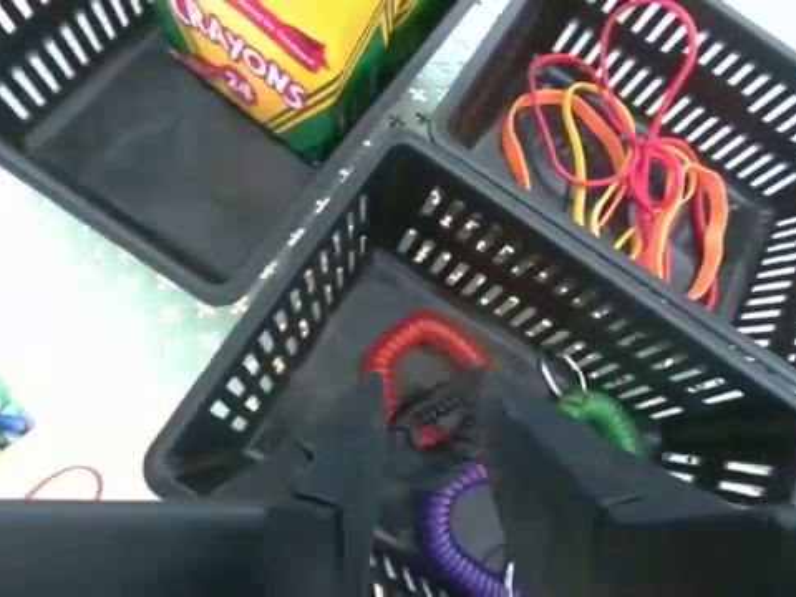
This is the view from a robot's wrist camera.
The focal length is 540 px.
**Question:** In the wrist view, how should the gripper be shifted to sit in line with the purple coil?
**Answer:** 0.011 m to the right / 0.083 m down

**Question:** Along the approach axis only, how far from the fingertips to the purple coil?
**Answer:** 0.032 m

